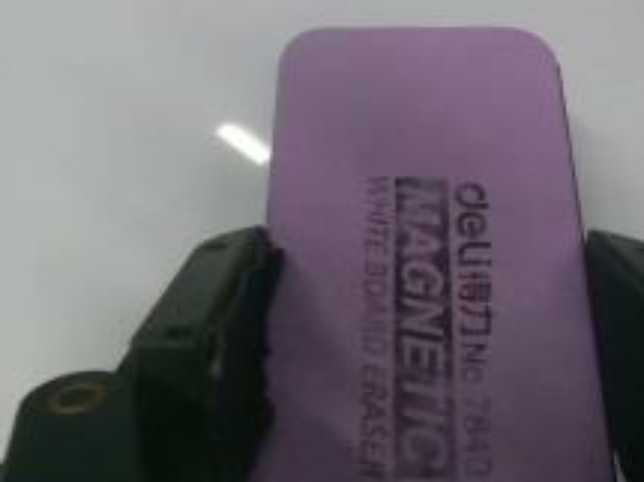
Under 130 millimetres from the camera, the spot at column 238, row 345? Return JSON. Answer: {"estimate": true}
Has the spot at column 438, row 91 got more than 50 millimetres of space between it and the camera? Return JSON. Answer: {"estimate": true}
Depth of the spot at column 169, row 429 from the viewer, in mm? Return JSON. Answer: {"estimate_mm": 69}
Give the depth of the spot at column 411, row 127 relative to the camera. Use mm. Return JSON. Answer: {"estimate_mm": 96}
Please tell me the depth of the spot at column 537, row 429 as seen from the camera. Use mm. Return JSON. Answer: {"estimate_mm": 77}
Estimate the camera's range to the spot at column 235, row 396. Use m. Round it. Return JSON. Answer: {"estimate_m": 0.07}
